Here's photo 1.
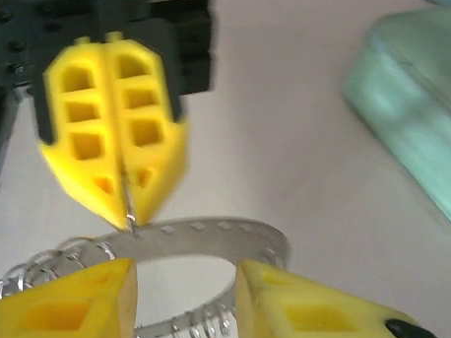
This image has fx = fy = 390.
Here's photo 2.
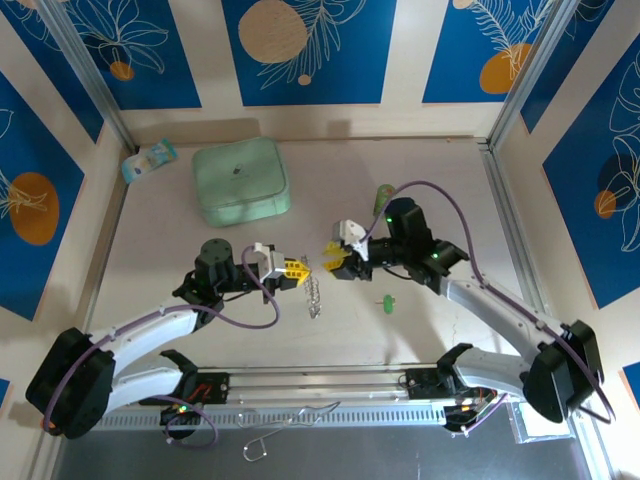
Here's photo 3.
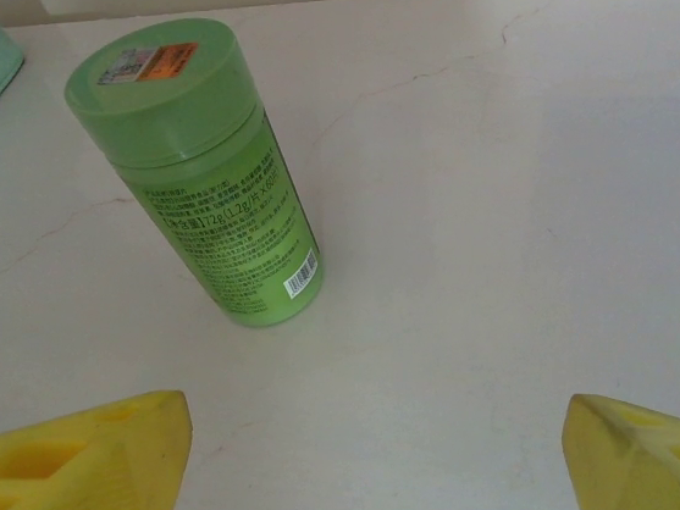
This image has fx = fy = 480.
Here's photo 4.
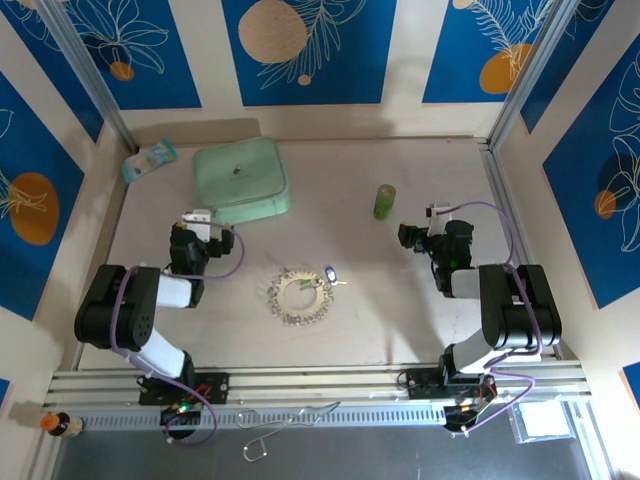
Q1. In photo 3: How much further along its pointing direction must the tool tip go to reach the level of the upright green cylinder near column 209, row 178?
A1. 62 millimeters

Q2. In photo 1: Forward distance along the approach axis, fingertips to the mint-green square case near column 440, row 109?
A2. 254 millimeters

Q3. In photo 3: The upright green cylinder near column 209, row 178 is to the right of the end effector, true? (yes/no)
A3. no

